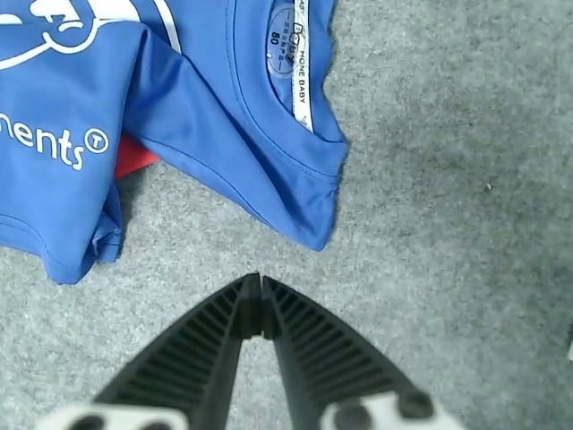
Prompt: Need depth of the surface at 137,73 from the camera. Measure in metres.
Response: 0.200 m

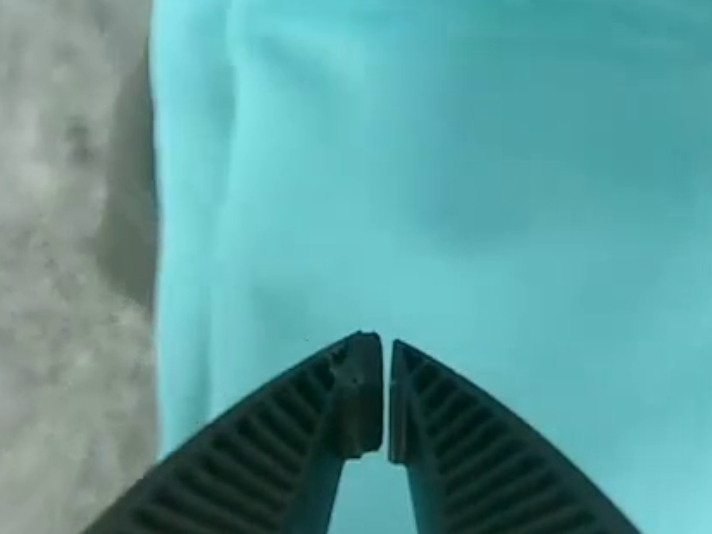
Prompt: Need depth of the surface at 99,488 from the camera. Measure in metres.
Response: 0.215 m

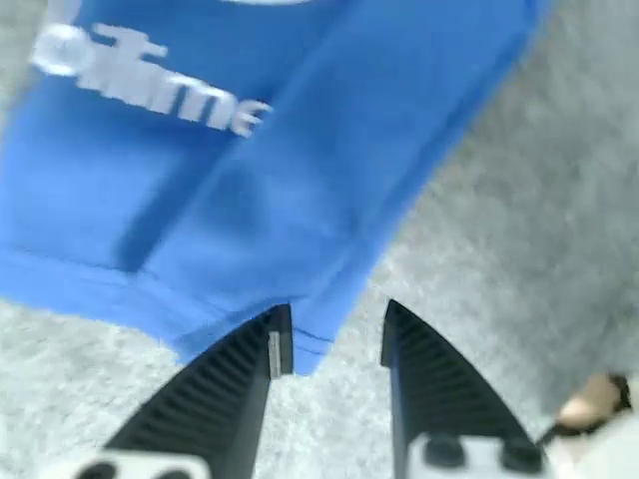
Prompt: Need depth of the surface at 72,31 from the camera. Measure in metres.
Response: 0.131 m

